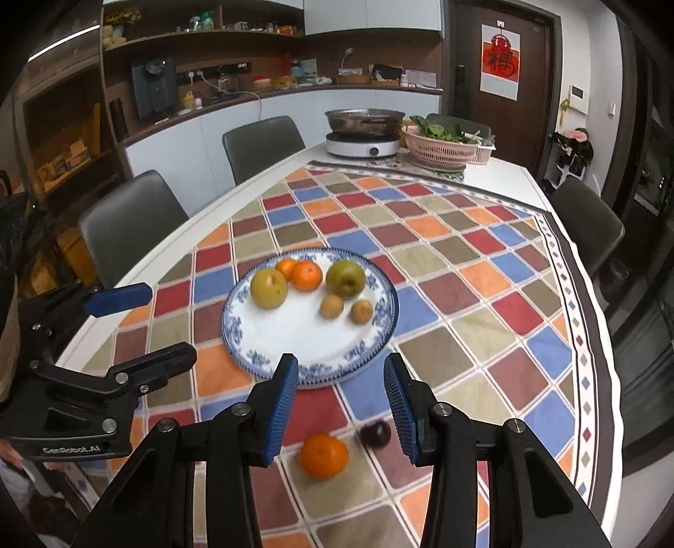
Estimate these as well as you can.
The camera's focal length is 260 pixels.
Q1. Switching sharp focus from the green fruit located at [345, 278] to the large orange located at [324, 455], should the focus distance move farther or nearer?
A1. nearer

Q2. If the only one of the green fruit located at [345, 278] and the large orange located at [324, 455] left unmoved is the one nearest the lens, is the large orange located at [324, 455] left unmoved?
A2. yes

